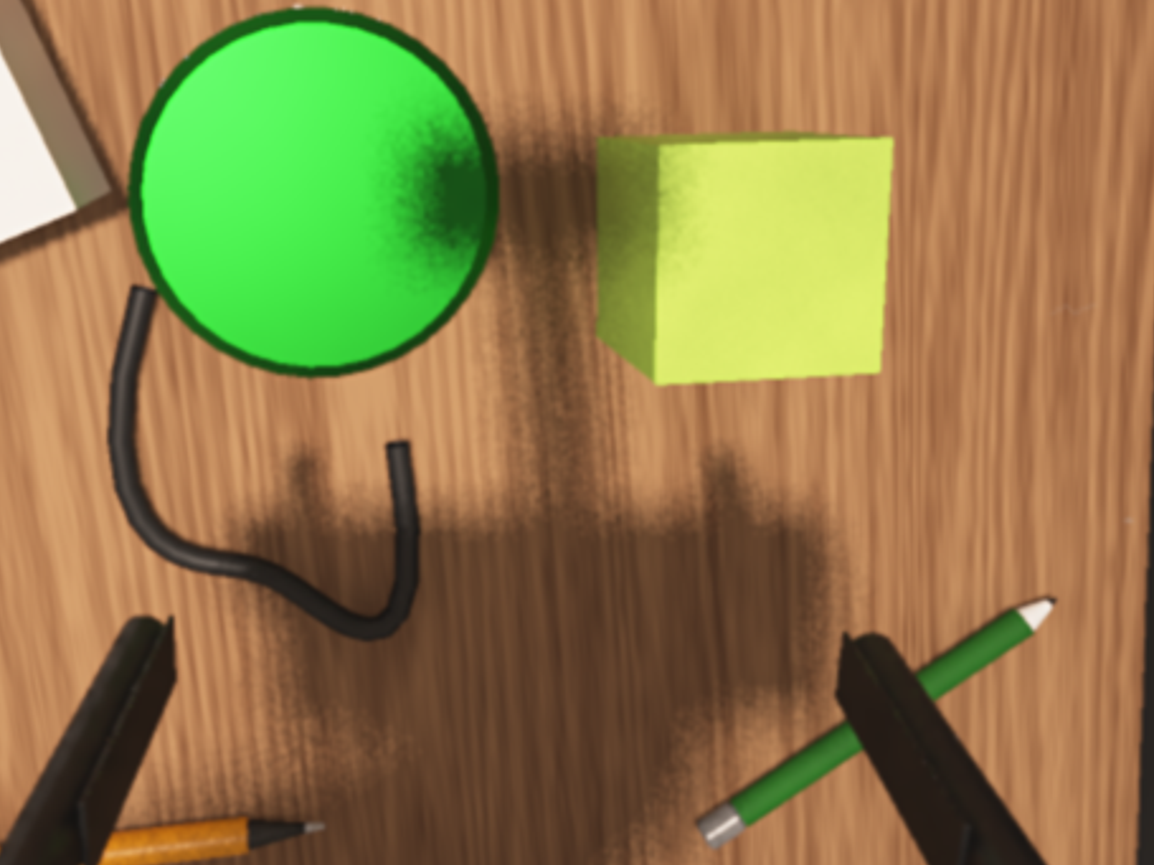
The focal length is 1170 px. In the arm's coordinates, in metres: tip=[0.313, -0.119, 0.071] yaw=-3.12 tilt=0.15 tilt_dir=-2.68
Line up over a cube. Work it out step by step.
Cube: at (741, 254)
Where the gripper would land: (404, 386)
Error right in the image ≈ 0.070 m
Error up in the image ≈ 0.042 m
Image right, in the arm's axes = (cos(yaw), sin(yaw)) = (cos(-3.12), sin(-3.12)) = (-1.000, -0.022)
Image up, in the arm's axes = (-sin(yaw), cos(yaw)) = (0.022, -1.000)
Move = error right * image right + error up * image up = 0.070 * (-1.000, -0.022) + 0.042 * (0.022, -1.000) = (-0.069, -0.044) m
Goal = tip + move = (0.313, -0.119) + (-0.069, -0.044) = (0.244, -0.163) m
Length of the move = sqrt((-0.069)^2 + (-0.044)^2) = 0.082 m
Lined up to begin with (within 0.02 m)? 0.082 >= 0.02, so no
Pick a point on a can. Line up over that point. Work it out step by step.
Can: at (313, 191)
Where the gripper would land: (404, 386)
Error right in the image ≈ -0.024 m
Error up in the image ≈ 0.054 m
Image right, in the arm's axes = (cos(yaw), sin(yaw)) = (cos(-3.12), sin(-3.12)) = (-1.000, -0.022)
Image up, in the arm's axes = (-sin(yaw), cos(yaw)) = (0.022, -1.000)
Move = error right * image right + error up * image up = -0.024 * (-1.000, -0.022) + 0.054 * (0.022, -1.000) = (0.025, -0.053) m
Goal = tip + move = (0.313, -0.119) + (0.025, -0.053) = (0.338, -0.172) m
Length of the move = sqrt(0.025^2 + (-0.053)^2) = 0.059 m
Lined up to begin with (within 0.02 m)? 0.059 >= 0.02, so no
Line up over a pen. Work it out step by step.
Pen: at (123, 851)
Where the gripper would land: (404, 386)
Error right in the image ≈ -0.077 m
Error up in the image ≈ -0.128 m
Image right, in the arm's axes = (cos(yaw), sin(yaw)) = (cos(-3.12), sin(-3.12)) = (-1.000, -0.022)
Image up, in the arm's axes = (-sin(yaw), cos(yaw)) = (0.022, -1.000)
Move = error right * image right + error up * image up = -0.077 * (-1.000, -0.022) + (-0.128) * (0.022, -1.000) = (0.074, 0.130) m
Goal = tip + move = (0.313, -0.119) + (0.074, 0.130) = (0.387, 0.011) m
Length of the move = sqrt(0.074^2 + 0.130^2) = 0.150 m
Lined up to begin with (within 0.02 m)? 0.150 >= 0.02, so no
